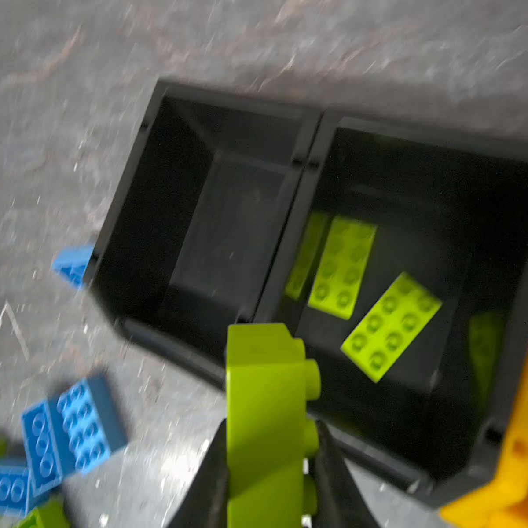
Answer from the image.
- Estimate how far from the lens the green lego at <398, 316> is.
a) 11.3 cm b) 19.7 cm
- b
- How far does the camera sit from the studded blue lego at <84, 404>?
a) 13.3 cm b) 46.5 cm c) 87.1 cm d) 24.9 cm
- d
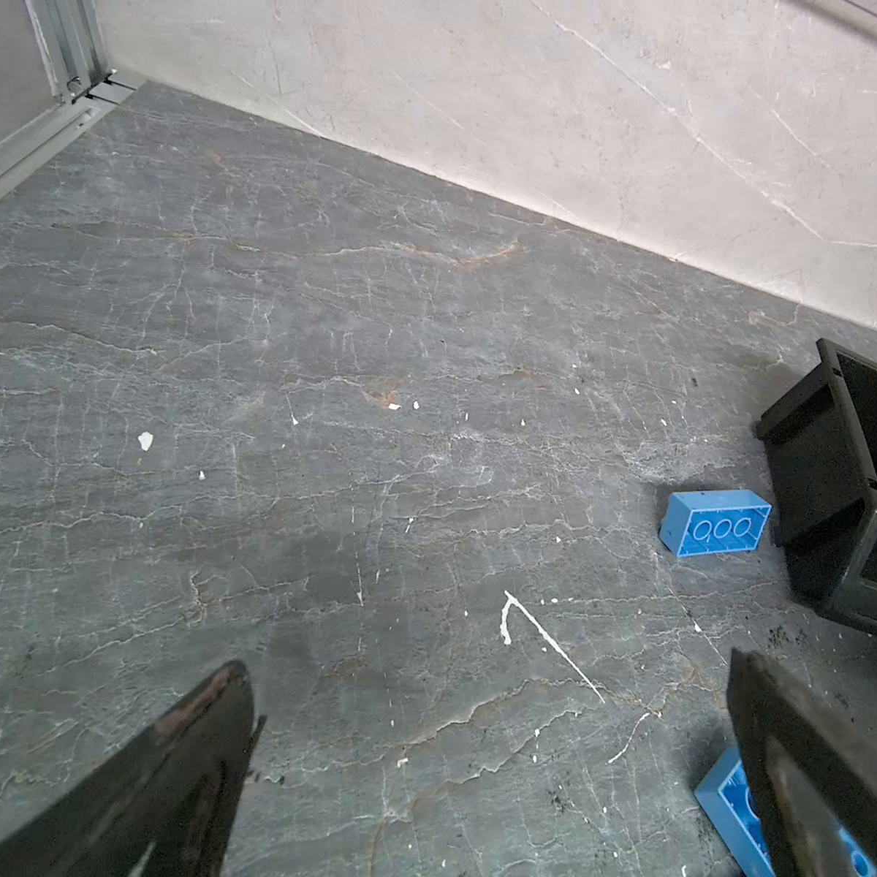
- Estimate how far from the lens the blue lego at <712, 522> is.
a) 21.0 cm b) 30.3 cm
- b
